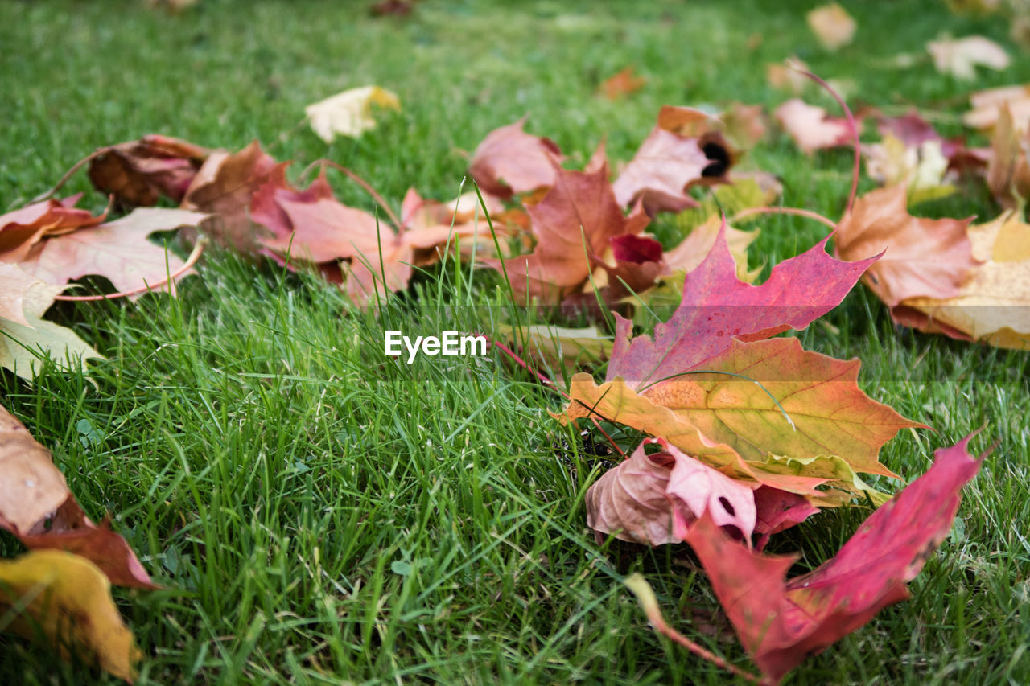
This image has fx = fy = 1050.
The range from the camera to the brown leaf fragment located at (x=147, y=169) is 745 millimetres.
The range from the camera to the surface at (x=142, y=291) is 620 millimetres.
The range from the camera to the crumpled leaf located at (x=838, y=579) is 430 millimetres.
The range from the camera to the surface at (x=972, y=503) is 528 millimetres.
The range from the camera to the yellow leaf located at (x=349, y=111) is 960 millimetres.
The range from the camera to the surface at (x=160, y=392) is 563 millimetres.
